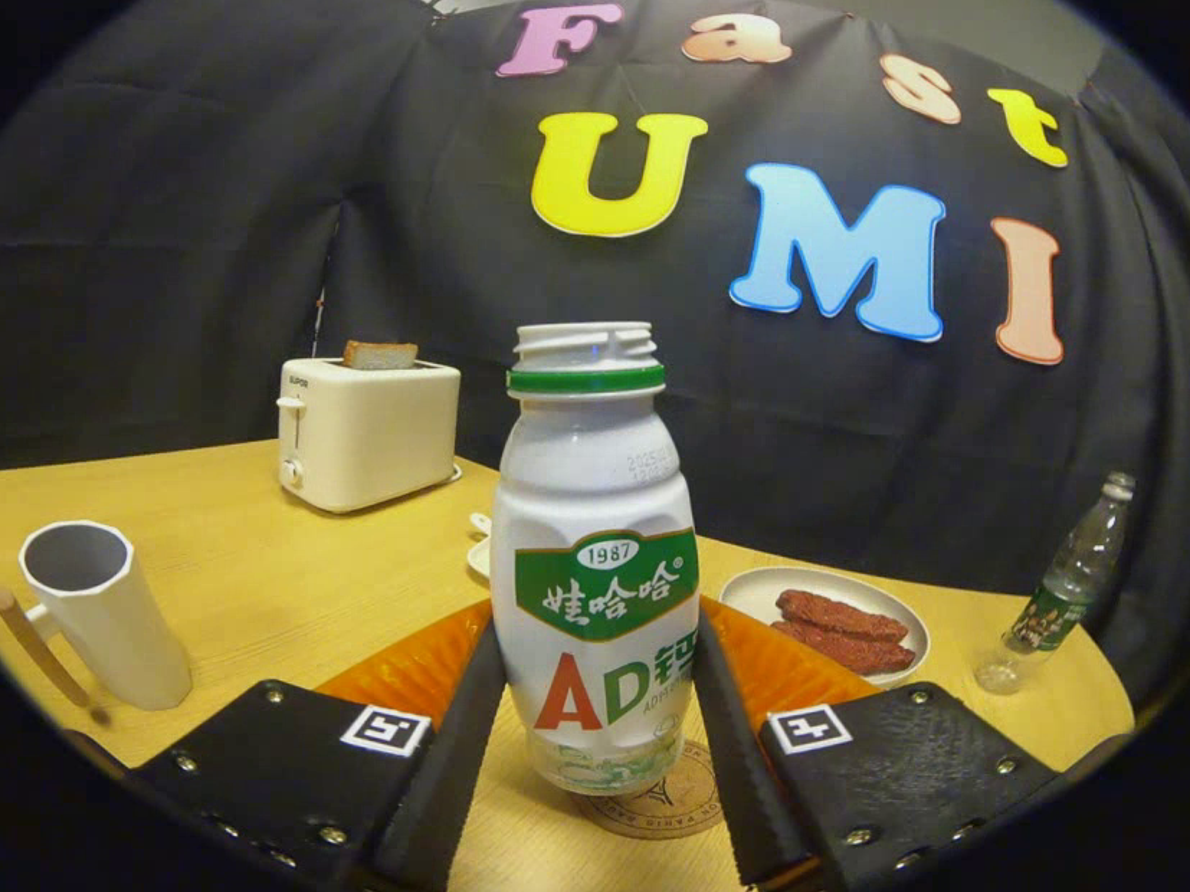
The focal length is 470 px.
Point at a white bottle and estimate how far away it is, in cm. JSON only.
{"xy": [596, 574], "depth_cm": 9.9}
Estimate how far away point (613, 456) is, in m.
0.10
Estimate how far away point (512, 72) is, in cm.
86.7
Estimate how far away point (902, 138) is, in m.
0.57
